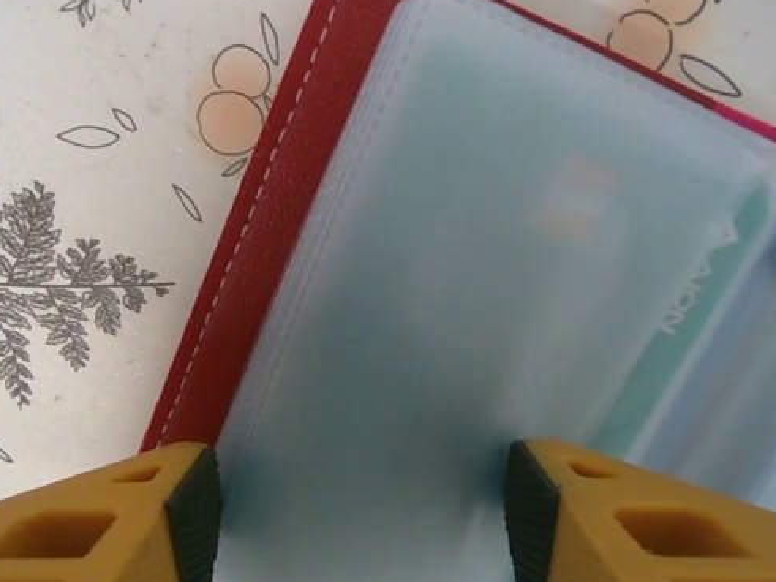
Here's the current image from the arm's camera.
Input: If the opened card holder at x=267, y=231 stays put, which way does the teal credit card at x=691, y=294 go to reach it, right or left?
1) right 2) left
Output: 2)
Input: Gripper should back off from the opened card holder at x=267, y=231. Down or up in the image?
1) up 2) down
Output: 2)
